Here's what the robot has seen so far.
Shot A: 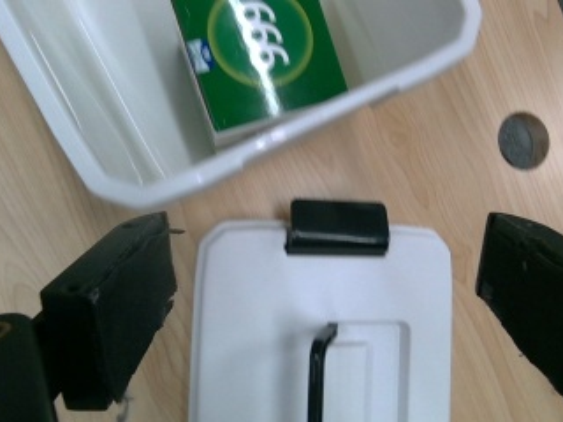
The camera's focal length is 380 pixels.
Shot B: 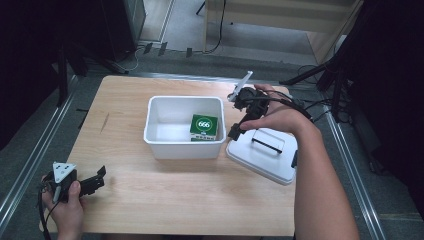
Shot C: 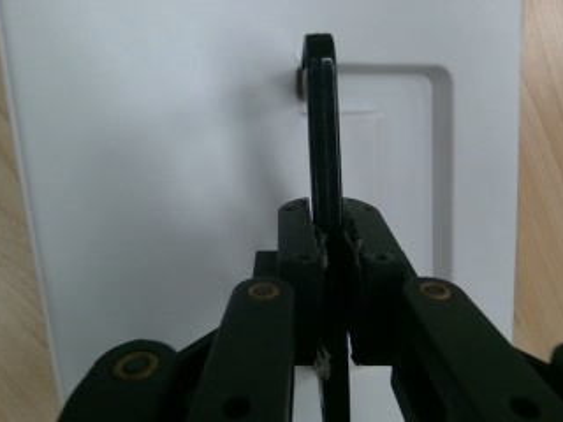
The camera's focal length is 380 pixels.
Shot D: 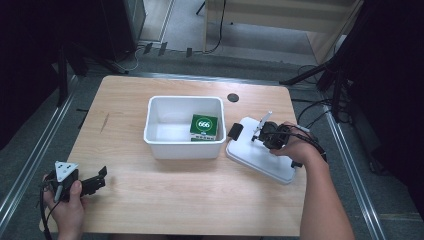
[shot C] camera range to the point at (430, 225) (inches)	6.2
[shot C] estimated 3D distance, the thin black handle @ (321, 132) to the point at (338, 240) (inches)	1.0
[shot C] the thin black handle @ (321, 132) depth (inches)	3.5
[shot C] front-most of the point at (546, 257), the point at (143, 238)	point at (143, 238)
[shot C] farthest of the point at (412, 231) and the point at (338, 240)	point at (412, 231)
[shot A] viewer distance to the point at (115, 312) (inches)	2.8
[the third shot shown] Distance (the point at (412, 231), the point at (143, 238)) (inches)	4.2
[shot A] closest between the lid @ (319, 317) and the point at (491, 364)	lid @ (319, 317)
